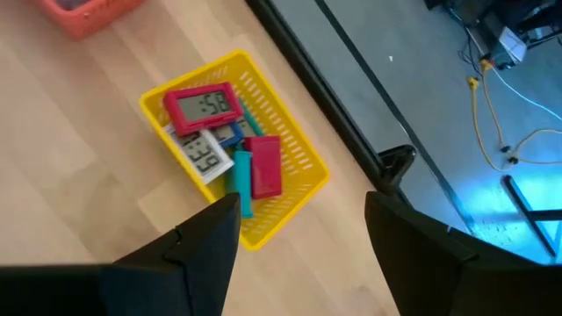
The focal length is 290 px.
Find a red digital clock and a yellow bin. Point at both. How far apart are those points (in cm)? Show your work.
Red digital clock: at (204, 106), depth ≈ 24.7 cm
Yellow bin: at (233, 69), depth ≈ 28.0 cm
Difference in the image plane ≈ 4.6 cm
Depth difference = 28.0 − 24.7 = 3.3 cm
Straight-line distance = √(difference in the image plane² + depth difference²) = √(4.6² + 3.3²) = 5.7 cm
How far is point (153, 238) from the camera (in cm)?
25.0
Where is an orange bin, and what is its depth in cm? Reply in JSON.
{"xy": [81, 21], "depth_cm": 22.9}
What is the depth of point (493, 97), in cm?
246.6
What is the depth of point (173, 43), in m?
0.301
